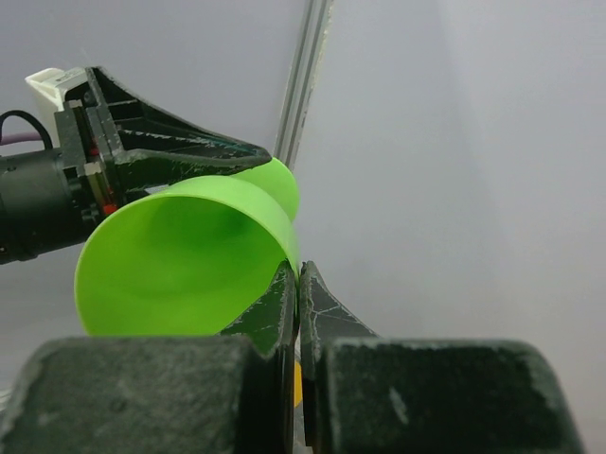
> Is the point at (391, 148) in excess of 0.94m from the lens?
No
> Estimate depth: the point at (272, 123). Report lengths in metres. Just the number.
0.683
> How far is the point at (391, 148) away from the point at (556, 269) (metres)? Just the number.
0.260
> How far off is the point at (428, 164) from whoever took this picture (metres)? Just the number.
0.496
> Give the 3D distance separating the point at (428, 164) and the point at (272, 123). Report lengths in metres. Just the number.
0.312
